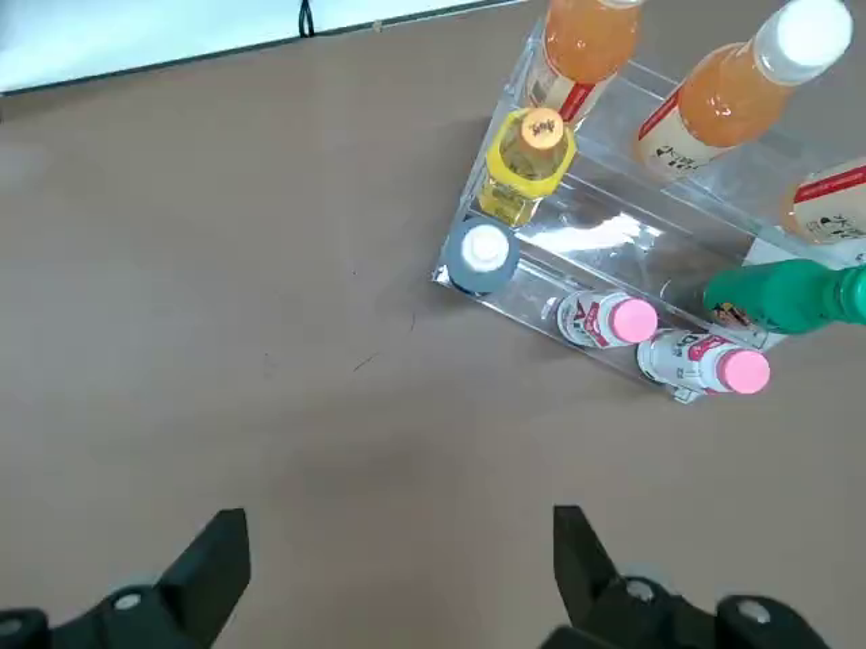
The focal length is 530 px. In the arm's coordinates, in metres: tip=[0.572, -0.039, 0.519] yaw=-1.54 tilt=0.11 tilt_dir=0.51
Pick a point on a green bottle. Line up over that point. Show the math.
Green bottle: at (794, 296)
Spot straight below the gripper: (450, 362)
Gap right in the picture: about 0.284 m
Gap up in the picture: about 0.070 m
Picture right, in the arm's axes = (cos(yaw), sin(yaw)) = (cos(-1.54), sin(-1.54)) = (0.031, -1.000)
Picture up, in the arm's axes = (-sin(yaw), cos(yaw)) = (1.000, 0.031)
Move = gap right * picture right + gap up * picture up = 0.284 * (0.031, -1.000) + 0.070 * (1.000, 0.031) = (0.079, -0.282) m
New position = tip + move = (0.572, -0.039) + (0.079, -0.282) = (0.651, -0.321) m
Distance to move = sqrt(0.079^2 + (-0.282)^2) = 0.293 m
Lined up before the move (within 0.02 m)? 0.293 >= 0.02, so no
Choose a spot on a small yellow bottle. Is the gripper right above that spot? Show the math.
Small yellow bottle: at (533, 149)
Spot straight below the gripper: (450, 362)
Gap right in the picture: about 0.065 m
Gap up in the picture: about 0.169 m
Picture right, in the arm's axes = (cos(yaw), sin(yaw)) = (cos(-1.54), sin(-1.54)) = (0.031, -1.000)
Picture up, in the arm's axes = (-sin(yaw), cos(yaw)) = (1.000, 0.031)
Move = gap right * picture right + gap up * picture up = 0.065 * (0.031, -1.000) + 0.169 * (1.000, 0.031) = (0.171, -0.060) m
New position = tip + move = (0.572, -0.039) + (0.171, -0.060) = (0.743, -0.099) m
Distance to move = sqrt(0.171^2 + (-0.060)^2) = 0.181 m
Lined up (within 0.02 m)? 0.181 >= 0.02, so no
